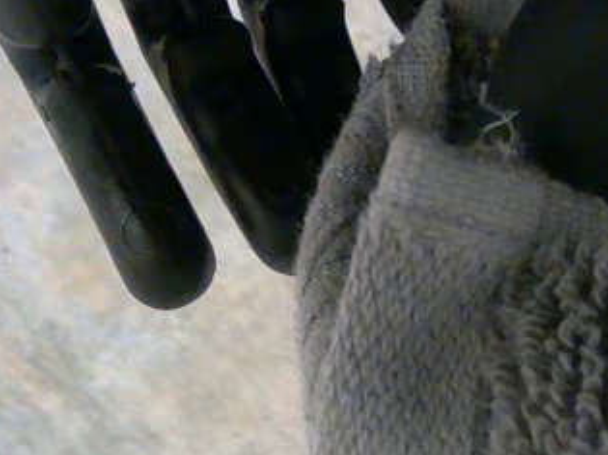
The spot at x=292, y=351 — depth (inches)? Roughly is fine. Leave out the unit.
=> 25
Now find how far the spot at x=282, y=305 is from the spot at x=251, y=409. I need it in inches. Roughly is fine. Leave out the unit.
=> 4
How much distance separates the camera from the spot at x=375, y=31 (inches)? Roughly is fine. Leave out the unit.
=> 25
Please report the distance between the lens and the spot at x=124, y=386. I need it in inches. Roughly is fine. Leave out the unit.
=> 25
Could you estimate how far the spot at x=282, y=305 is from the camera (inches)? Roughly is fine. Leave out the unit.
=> 25
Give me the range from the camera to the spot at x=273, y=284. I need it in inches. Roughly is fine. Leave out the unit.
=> 25
